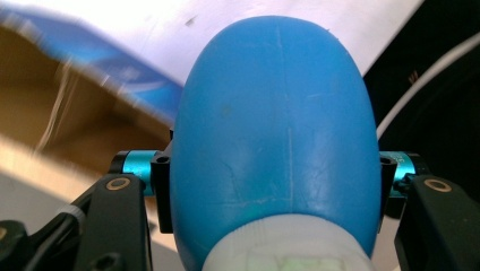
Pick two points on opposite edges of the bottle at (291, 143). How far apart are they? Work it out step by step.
True size ≈ 6.2 cm
Edge pixels: (172, 143), (377, 143)
Size in pixels = 377 - 172 = 205 px
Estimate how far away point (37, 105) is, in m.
0.298
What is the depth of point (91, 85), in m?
0.267
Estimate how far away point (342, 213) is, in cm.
6.2
